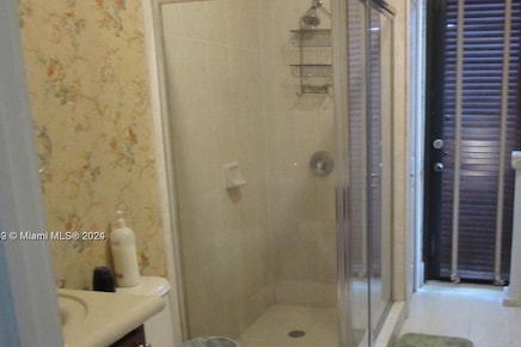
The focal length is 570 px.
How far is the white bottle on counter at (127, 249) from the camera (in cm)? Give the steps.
Opposite edges: (118, 209), (128, 287)
Physical size ~ 27.2 cm
Size in the image = sqrt((128 - 118)**2 + (287 - 209)**2) = 79 px
Distance from the camera = focal length * physical size / size in the image = 570 * 27.2 / 79 = 196.3 cm
